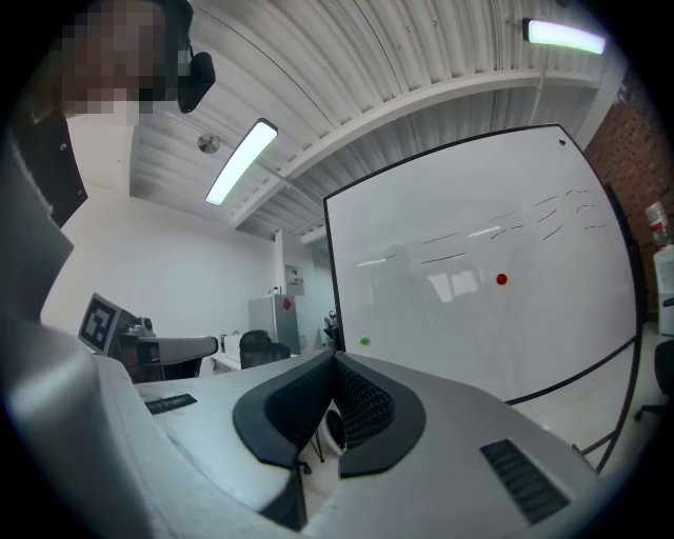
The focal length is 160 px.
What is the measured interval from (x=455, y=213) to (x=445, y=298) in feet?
0.986

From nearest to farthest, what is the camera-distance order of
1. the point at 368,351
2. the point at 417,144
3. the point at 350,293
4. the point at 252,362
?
the point at 368,351, the point at 350,293, the point at 252,362, the point at 417,144

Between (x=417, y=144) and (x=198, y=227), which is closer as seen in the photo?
(x=417, y=144)

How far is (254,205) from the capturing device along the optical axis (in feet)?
7.519

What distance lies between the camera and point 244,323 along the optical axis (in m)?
2.490

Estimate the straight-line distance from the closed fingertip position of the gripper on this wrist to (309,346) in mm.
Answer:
3577

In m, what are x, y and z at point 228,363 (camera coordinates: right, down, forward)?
(-1.281, 1.134, 1.508)

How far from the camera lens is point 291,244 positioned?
3.658m

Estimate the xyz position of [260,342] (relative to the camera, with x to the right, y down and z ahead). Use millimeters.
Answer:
(-609, 603, 1150)

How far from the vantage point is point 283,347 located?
3.760 feet

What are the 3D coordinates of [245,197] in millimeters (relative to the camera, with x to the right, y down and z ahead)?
(-1520, -1199, 2350)

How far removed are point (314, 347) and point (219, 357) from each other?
2037mm

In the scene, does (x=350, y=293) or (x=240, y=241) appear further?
(x=240, y=241)

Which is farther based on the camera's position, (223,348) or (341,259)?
(223,348)

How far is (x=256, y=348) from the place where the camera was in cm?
117.7

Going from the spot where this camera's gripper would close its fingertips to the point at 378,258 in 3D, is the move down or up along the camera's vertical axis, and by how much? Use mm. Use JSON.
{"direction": "up", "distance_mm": 91}

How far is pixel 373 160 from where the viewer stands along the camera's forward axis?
205.3 cm

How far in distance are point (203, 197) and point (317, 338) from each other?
11.832ft

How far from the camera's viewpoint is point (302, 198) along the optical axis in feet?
8.913

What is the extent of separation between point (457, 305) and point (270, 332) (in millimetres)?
2480

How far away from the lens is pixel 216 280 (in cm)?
229.5

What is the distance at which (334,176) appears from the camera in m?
2.287

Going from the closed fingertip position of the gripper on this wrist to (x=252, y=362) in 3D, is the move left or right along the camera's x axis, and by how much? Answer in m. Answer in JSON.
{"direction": "left", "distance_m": 0.738}

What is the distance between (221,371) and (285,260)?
239.4cm

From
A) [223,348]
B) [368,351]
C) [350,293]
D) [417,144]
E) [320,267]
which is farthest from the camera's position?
[320,267]

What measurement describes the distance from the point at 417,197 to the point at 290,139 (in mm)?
1852

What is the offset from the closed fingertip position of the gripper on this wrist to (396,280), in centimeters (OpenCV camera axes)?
(22.4, -0.9, 44.3)
